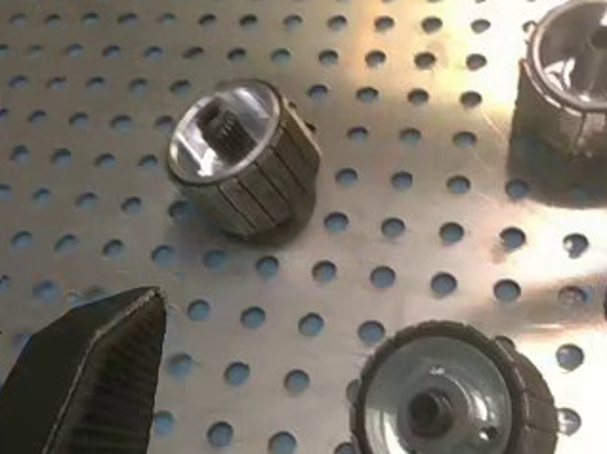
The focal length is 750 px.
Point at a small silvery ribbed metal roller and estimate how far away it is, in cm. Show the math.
Location: (241, 151)
Opposite edges: (201, 208), (295, 113)
Size in the image = sqrt((295 - 201)**2 + (208 - 113)**2) = 134 px
Physical size ~ 3.4 cm
Depth = focal length * physical size / size in the image = 750 * 3.4 / 134 = 19.0 cm
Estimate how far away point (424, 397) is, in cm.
14.7
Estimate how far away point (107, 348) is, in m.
0.081
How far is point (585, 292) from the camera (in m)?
0.173
